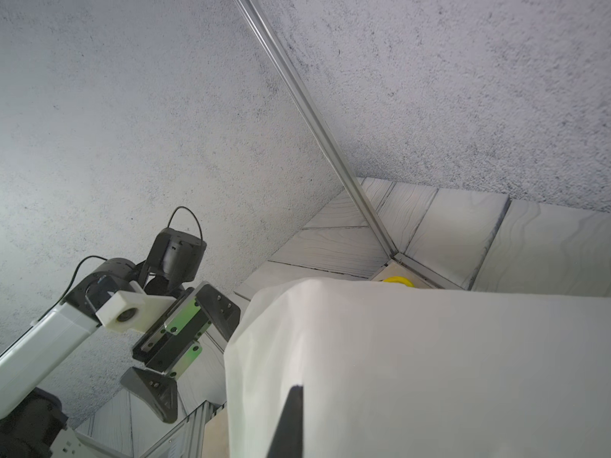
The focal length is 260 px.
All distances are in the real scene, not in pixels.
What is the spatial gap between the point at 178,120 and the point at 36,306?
485 mm

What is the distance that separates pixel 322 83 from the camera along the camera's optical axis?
0.523m

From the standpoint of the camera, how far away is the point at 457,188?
15.95 inches

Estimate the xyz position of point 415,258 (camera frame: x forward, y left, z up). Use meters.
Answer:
(0.667, -0.291, -0.074)

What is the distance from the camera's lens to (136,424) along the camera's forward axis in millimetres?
696

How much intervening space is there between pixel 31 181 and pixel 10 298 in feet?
0.797

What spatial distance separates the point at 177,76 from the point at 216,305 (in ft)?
1.543

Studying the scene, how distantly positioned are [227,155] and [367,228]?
1.344 feet

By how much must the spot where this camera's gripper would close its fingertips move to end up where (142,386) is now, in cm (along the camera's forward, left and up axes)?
(17.9, 17.8, -10.2)

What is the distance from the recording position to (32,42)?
1.557ft

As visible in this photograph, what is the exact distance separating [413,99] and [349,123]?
181mm

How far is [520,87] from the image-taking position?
0.814 feet

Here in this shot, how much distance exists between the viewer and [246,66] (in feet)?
1.881

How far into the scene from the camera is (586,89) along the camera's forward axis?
0.205 m

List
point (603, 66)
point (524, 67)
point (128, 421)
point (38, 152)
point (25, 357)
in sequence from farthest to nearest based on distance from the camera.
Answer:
point (128, 421)
point (38, 152)
point (25, 357)
point (524, 67)
point (603, 66)

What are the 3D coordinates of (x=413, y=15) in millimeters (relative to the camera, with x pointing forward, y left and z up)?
(288, -118, 216)

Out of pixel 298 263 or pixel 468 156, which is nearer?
pixel 468 156

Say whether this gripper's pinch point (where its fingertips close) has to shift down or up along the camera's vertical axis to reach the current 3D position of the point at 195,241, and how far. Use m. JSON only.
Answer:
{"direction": "up", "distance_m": 0.037}

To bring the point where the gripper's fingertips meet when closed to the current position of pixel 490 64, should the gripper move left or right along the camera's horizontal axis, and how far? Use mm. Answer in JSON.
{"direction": "right", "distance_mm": 184}

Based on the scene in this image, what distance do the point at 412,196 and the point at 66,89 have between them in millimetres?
682

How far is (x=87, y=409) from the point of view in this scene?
25.11 inches

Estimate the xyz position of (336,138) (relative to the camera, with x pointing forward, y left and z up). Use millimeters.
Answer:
(623, -76, 200)

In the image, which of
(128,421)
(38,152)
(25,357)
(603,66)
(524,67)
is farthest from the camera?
(128,421)

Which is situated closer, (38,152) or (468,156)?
(468,156)

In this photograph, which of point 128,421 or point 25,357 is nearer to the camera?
point 25,357

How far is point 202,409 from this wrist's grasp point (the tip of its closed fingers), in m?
0.813

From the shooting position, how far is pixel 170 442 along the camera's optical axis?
27.34 inches
